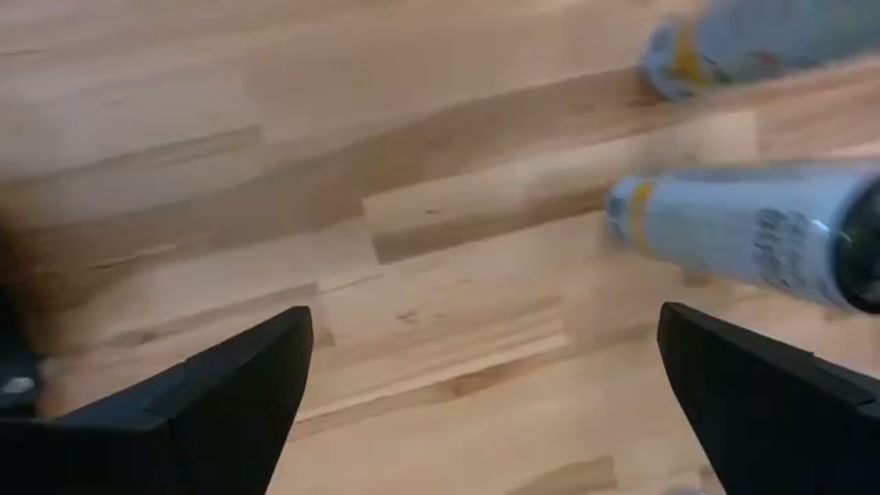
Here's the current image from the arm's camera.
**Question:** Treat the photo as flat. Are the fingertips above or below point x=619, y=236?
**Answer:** Below.

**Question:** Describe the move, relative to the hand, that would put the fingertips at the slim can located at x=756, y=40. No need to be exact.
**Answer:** Right 14cm, up 8cm, forward 13cm.

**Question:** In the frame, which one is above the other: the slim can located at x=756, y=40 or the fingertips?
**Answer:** The slim can located at x=756, y=40.

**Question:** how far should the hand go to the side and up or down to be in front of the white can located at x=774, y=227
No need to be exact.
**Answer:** Right 12cm, up 0cm.

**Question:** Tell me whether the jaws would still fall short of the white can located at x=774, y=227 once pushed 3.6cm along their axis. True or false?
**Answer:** True.

